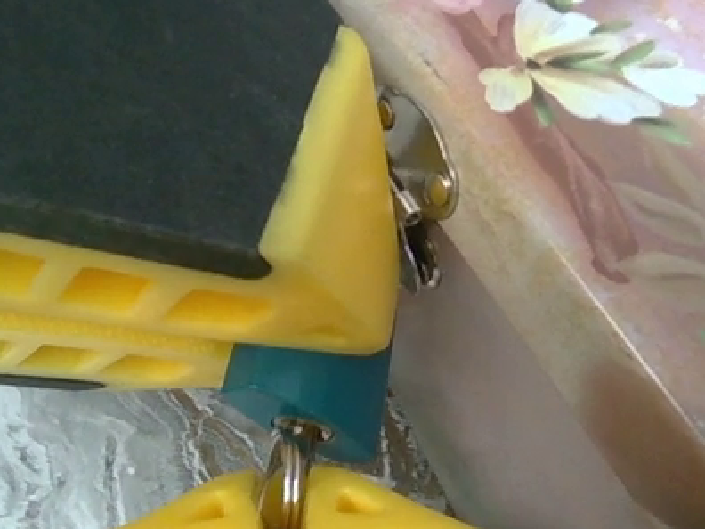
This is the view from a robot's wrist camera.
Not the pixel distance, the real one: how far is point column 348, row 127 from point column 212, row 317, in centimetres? 2.5 cm
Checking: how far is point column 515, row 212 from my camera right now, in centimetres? 8.6 cm
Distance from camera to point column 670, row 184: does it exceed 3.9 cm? yes
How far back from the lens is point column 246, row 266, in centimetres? 6.3 cm
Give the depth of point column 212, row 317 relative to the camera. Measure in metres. 0.075 m
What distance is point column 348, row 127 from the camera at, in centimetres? 7.6 cm
